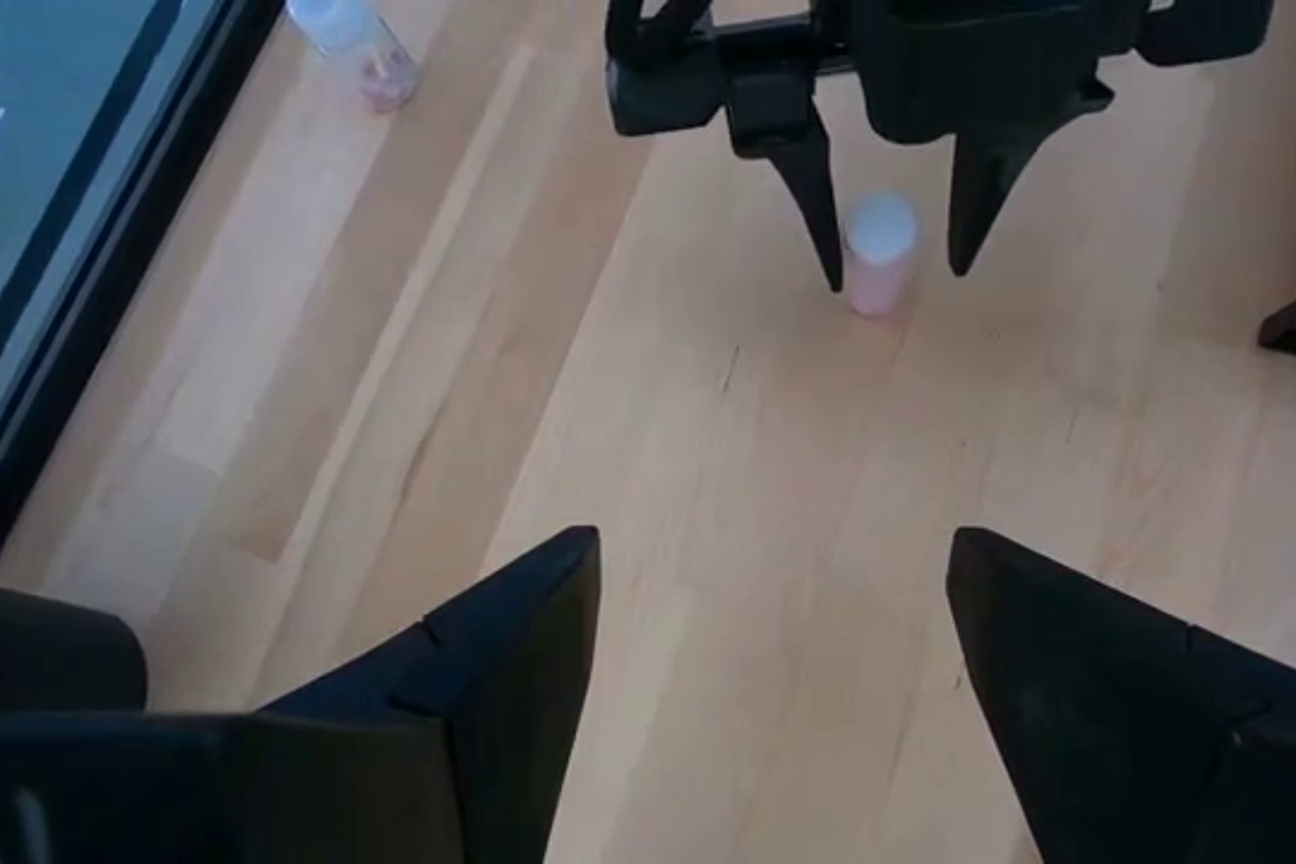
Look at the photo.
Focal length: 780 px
Teleop here, how wide is the pinkish bottle near 884,226 so I can set the jaws?
1. 2.4 cm 2. 5.1 cm
1
Now find how far the pinkish bottle near 884,226 is from the translucent bottle near 356,44.
1. 27.3 cm 2. 93.1 cm 3. 61.8 cm 4. 41.1 cm
1
between the pinkish bottle near 884,226 and the translucent bottle near 356,44 which is further from camera
1. the translucent bottle 2. the pinkish bottle
1
